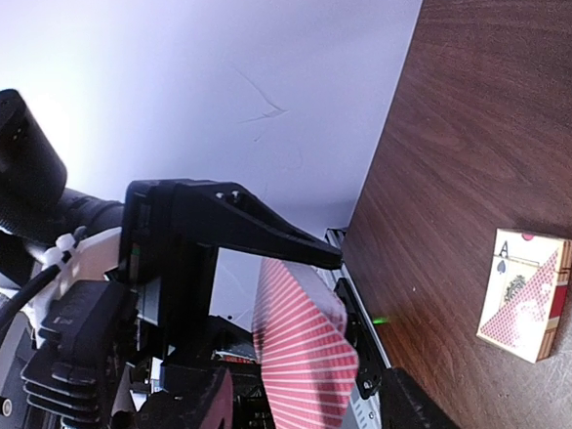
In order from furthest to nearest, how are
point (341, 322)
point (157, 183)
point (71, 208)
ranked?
point (71, 208), point (157, 183), point (341, 322)

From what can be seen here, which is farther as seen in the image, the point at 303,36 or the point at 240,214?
the point at 303,36

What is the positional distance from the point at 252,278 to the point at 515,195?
50.2cm

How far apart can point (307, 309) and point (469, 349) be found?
241mm

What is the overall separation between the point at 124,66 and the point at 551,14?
52.7cm

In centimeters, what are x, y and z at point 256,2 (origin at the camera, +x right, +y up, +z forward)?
(-4.4, 29.0, 39.0)

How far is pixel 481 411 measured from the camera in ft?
0.737

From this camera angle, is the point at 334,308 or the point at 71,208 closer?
the point at 334,308

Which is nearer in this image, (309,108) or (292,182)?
(309,108)

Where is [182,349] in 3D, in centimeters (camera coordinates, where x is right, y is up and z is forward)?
(-5.7, -7.3, 16.4)

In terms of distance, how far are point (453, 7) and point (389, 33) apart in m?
0.126

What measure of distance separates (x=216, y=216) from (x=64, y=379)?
90 mm

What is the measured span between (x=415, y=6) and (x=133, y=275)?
0.485m

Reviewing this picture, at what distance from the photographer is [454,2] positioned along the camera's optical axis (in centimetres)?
30.4

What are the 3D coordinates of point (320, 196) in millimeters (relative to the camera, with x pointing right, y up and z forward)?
(62, 31, 589)

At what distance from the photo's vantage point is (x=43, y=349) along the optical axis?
0.069m

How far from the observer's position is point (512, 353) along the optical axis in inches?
8.28

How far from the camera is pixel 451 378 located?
27.3cm

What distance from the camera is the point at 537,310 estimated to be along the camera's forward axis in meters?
0.180

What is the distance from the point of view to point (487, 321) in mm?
224

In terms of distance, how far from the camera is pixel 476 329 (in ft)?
0.839

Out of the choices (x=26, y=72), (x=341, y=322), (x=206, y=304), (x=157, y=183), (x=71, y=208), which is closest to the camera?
(x=341, y=322)

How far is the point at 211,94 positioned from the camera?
466 mm
